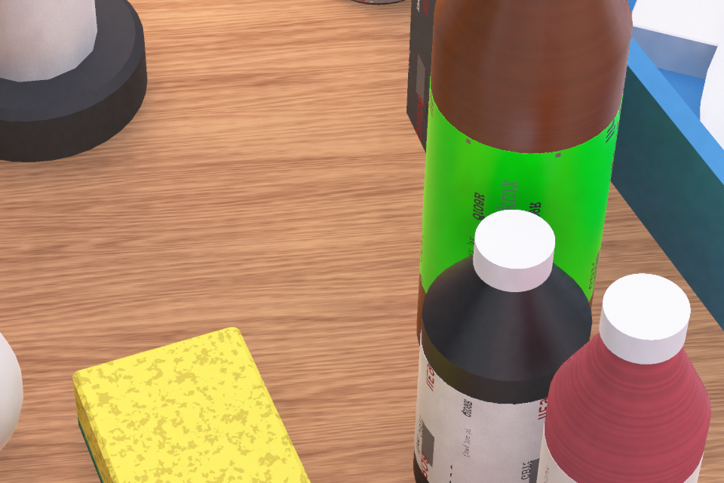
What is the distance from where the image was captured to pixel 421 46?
100.8 cm

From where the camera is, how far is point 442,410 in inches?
33.52

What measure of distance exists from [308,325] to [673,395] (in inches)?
9.80

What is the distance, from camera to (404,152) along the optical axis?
41.03 inches

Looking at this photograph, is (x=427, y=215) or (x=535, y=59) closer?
(x=535, y=59)

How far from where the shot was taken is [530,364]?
821 mm

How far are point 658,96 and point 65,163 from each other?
0.927 feet

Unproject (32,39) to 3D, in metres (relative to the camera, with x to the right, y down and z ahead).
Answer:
(-0.152, -0.093, 1.002)

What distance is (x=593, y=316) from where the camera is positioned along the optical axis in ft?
3.20

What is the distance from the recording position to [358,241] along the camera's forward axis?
1002mm

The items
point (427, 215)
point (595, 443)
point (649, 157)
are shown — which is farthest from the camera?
point (649, 157)

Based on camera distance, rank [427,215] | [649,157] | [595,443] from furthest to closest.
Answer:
1. [649,157]
2. [427,215]
3. [595,443]

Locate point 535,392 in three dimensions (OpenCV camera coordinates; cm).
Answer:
(6.6, 5.7, 82.9)

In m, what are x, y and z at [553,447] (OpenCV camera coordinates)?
(0.069, 0.074, 0.785)

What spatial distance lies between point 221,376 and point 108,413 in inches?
1.96

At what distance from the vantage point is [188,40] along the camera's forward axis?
109.3 centimetres

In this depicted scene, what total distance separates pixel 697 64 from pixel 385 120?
15.7 centimetres

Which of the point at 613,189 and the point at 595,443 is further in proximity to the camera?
the point at 613,189

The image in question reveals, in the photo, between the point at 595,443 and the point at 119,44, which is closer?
the point at 595,443

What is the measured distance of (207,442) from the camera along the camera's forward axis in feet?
2.89

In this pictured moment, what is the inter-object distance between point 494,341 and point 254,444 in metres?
0.12

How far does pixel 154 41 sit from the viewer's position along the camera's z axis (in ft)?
3.58

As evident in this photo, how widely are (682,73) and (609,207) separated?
98mm
